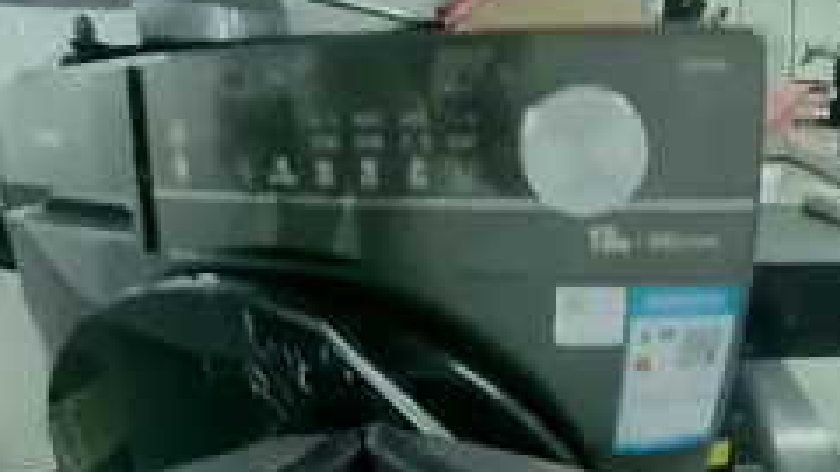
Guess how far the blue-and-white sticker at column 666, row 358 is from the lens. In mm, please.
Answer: 277 mm
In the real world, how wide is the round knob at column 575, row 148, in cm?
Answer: 6 cm
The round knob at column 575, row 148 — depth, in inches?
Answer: 10 in
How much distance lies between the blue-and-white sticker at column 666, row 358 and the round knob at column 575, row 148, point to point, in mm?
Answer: 141 mm
